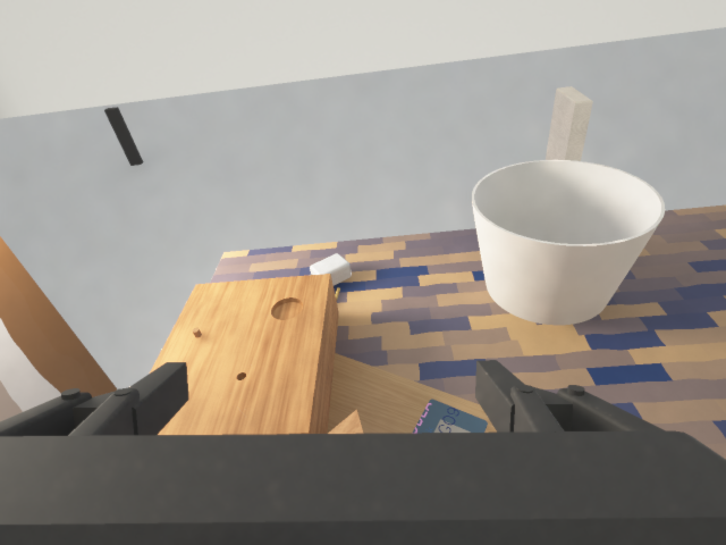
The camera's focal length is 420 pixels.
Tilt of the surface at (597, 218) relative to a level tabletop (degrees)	79°
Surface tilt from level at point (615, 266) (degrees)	80°
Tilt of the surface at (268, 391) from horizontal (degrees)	0°
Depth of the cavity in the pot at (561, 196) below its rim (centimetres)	11.3 cm
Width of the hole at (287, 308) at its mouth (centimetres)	3.3 cm
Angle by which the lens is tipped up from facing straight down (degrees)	52°
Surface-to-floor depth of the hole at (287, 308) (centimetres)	0.6 cm
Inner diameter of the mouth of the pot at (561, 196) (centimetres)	17.0 cm
